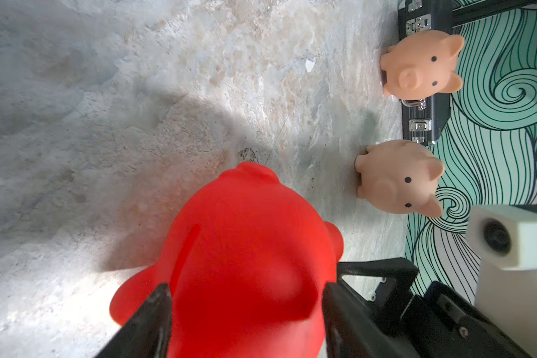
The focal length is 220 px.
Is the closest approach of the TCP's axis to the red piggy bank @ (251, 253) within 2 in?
yes
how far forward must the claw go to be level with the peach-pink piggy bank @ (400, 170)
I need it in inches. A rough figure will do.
Roughly 8 in ahead of the tips.
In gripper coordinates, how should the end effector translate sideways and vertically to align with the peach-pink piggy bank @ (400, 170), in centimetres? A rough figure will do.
You'd move 22 cm right and 6 cm down.
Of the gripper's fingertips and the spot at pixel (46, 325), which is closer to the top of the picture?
The gripper's fingertips are closer to the top edge than the spot at pixel (46, 325).
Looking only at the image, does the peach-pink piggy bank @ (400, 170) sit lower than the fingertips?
No.
